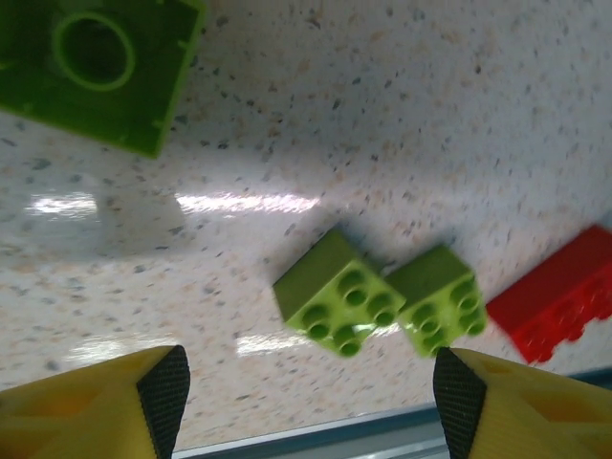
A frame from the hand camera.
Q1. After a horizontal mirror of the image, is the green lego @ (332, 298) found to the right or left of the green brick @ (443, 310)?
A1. Right

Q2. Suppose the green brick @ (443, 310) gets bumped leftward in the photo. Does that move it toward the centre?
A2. Yes

